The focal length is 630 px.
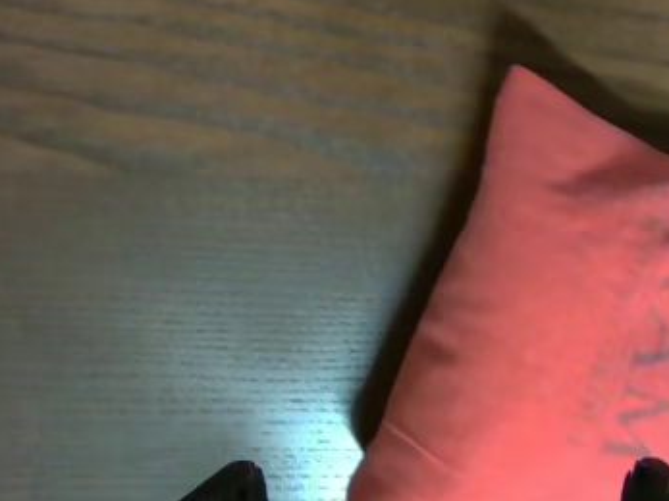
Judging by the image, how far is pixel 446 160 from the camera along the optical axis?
0.759 ft

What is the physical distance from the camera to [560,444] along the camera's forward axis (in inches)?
7.48

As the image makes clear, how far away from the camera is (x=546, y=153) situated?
0.189 m

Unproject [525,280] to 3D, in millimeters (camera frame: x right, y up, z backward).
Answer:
(59, -9, -186)

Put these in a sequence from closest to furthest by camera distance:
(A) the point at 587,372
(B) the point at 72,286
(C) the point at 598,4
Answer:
1. (A) the point at 587,372
2. (C) the point at 598,4
3. (B) the point at 72,286

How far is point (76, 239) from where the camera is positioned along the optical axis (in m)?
0.239

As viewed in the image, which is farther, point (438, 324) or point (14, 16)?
point (14, 16)

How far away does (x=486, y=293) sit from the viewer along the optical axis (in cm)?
19.1

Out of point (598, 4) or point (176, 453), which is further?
point (176, 453)

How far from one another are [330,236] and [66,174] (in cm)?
9.2

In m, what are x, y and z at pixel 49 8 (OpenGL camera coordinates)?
(-0.090, 0.078, -0.223)

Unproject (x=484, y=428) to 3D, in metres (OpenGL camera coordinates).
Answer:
(0.048, -0.056, -0.191)

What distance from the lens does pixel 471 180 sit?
23.3 cm

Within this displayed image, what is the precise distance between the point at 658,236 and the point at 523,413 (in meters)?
0.070

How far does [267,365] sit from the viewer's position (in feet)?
0.815

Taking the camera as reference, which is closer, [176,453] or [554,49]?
[554,49]

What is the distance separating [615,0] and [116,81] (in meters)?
0.178

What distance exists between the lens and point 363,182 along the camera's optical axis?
0.233 m

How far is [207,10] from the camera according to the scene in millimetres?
222

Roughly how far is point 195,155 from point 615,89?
15.6 centimetres

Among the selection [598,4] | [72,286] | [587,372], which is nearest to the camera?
[587,372]

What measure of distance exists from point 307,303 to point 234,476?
15.6 cm
